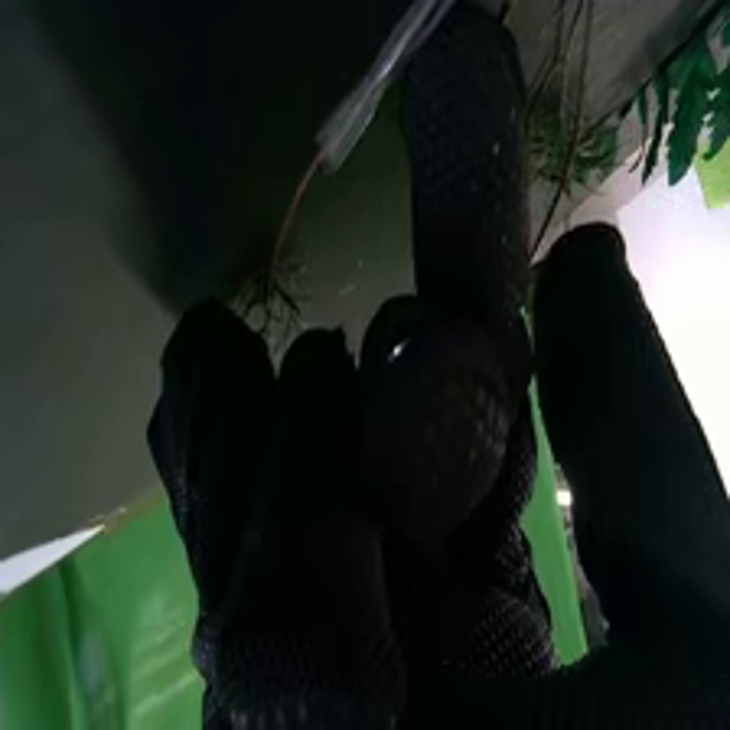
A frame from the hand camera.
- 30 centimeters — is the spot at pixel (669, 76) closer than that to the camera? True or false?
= true
